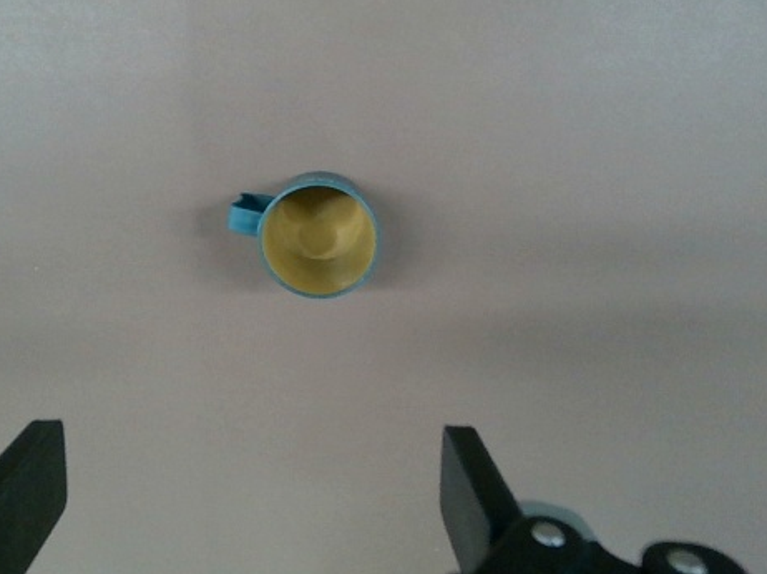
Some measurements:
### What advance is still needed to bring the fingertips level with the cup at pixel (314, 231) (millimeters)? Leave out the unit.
365

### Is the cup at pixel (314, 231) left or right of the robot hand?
right

